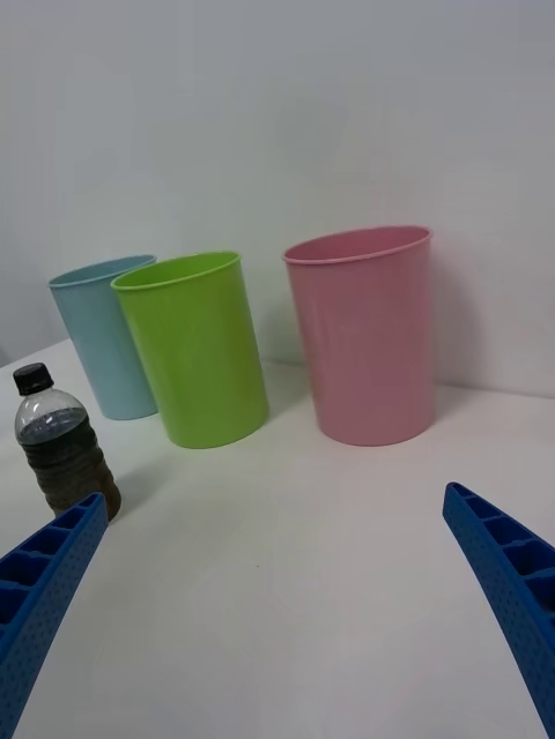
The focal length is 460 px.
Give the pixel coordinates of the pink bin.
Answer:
(365,334)

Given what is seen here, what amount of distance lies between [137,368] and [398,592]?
0.479 m

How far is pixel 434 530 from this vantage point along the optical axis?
0.402 m

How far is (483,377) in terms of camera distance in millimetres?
601

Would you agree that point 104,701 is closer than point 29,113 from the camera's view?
Yes

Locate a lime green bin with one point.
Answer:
[192,346]

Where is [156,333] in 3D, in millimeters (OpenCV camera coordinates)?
(-136, -47, 535)

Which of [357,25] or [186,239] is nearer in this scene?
[357,25]

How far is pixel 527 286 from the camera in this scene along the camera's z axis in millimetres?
520

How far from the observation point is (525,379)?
22.41 inches

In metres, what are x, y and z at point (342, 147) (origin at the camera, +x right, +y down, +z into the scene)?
(0.088, -0.285, 0.569)

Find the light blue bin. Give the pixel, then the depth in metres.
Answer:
(105, 334), 0.649 metres

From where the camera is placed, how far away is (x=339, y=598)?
14.08 inches

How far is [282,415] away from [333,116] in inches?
15.38

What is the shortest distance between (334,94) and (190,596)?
0.573 metres

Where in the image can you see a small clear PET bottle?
[63, 445]

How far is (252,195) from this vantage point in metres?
0.675

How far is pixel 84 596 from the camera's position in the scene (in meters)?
0.405

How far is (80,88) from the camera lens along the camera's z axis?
2.564 ft

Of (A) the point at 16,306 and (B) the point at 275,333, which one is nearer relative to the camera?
(B) the point at 275,333

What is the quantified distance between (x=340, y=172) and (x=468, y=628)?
51.8 cm
